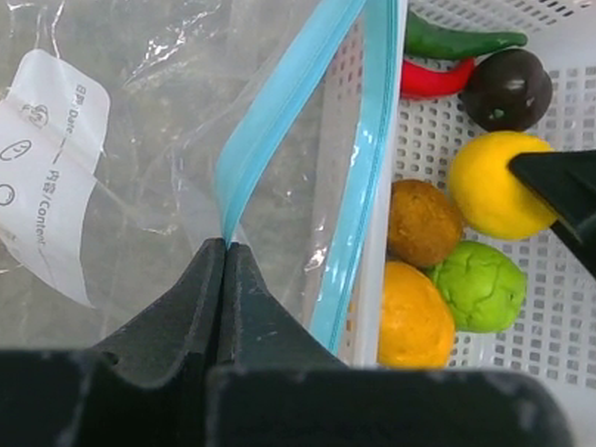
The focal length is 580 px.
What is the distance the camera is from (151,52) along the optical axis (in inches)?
12.86

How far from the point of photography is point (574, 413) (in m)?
0.456

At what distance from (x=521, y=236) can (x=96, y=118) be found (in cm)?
30.1

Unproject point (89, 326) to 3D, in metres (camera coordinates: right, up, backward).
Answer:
(-0.116, -0.057, -0.315)

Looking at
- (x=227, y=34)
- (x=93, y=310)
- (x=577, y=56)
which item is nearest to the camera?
(x=93, y=310)

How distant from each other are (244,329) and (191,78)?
277 millimetres

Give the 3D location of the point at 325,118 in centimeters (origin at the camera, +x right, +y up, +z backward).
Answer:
(1.8, 7.2, -39.5)

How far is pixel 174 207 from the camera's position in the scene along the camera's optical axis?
0.334m

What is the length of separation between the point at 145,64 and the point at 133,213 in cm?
8.7

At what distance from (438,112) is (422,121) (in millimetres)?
20

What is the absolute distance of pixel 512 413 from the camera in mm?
34

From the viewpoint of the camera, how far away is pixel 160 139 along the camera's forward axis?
0.331m

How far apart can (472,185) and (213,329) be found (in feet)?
1.160

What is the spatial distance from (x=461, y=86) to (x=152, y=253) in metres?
0.273

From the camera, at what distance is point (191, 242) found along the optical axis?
0.339 metres

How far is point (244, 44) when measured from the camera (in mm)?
352

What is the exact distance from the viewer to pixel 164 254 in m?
0.333

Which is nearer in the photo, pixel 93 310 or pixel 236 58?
pixel 93 310

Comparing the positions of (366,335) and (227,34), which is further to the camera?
(227,34)

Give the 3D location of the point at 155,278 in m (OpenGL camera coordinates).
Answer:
(-0.082, -0.031, -0.331)

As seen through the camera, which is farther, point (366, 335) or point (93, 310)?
point (93, 310)

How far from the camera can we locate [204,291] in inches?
4.14

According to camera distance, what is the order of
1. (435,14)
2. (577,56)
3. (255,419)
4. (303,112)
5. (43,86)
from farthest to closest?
(577,56) → (435,14) → (303,112) → (43,86) → (255,419)
